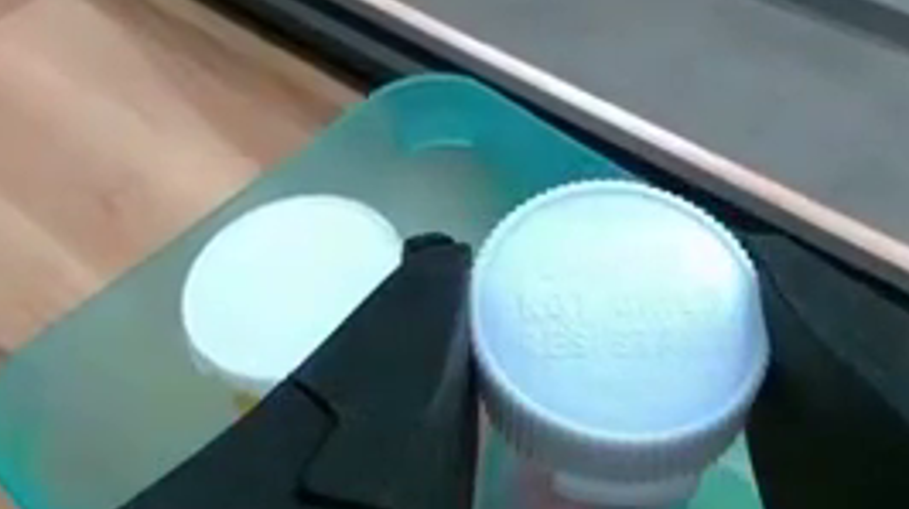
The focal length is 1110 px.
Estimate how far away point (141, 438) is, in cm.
22.3
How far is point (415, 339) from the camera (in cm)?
8.2
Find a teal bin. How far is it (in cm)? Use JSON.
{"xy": [104, 408], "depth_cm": 21.7}
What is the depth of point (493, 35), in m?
1.673
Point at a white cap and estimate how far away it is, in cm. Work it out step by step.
Pixel: (620, 339)
Edge pixels: (594, 181), (645, 502)
Size in the image = √((645 − 594)² + (502 − 181)²) = 325 px
True size ≈ 2.7 cm
Depth = focal length × true size ÷ size in the image = 1110 × 2.7 ÷ 325 = 9.2 cm
